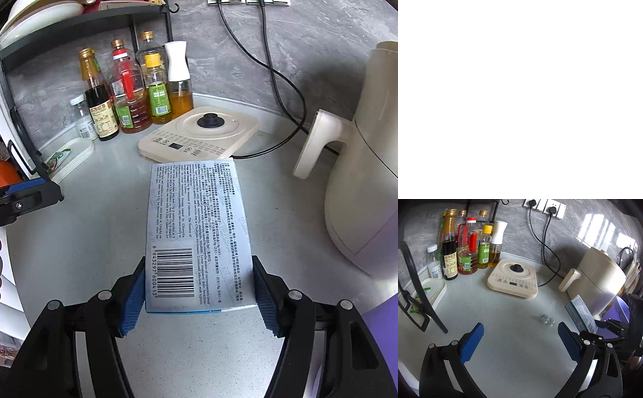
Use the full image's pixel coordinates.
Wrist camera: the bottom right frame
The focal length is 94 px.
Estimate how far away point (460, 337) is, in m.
0.164
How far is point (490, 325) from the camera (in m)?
0.210
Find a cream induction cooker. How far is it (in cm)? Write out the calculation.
Location: (513, 278)
Edges: (491, 272), (537, 283)
Size in the image = √((537 − 491)² + (283 − 272)²) = 47 px
Actual size ≈ 16.9 cm
Depth = focal length × actual size / size in the image = 94 × 16.9 / 47 = 33.8 cm
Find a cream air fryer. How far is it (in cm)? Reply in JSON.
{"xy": [600, 278], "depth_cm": 23.2}
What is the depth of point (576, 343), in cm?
6.6
